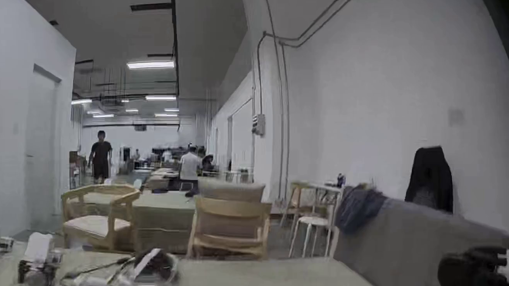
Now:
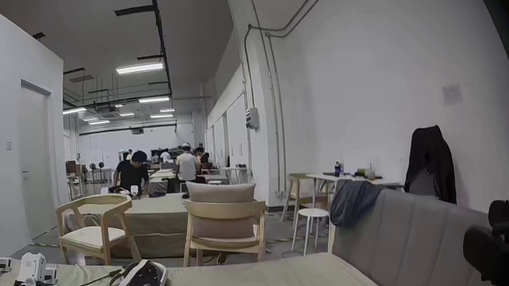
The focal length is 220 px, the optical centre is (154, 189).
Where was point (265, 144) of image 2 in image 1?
[270, 151]
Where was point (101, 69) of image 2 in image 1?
[111, 62]
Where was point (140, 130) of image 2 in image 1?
[144, 127]
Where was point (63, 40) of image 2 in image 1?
[76, 30]
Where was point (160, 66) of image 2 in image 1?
[171, 64]
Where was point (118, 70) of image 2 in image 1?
[128, 65]
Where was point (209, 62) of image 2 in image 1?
[219, 66]
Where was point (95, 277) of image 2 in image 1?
[102, 263]
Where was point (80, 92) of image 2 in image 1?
[88, 84]
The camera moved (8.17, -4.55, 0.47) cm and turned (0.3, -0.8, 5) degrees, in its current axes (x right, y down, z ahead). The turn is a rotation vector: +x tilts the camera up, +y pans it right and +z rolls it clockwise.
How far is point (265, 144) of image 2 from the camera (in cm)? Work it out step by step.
Same point in image 1: (270, 151)
Lens distortion: too large to triangulate
Depth ≈ 342.1 cm
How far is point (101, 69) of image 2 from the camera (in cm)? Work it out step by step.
Same point in image 1: (111, 62)
Lens distortion: too large to triangulate
Depth ≈ 841.8 cm
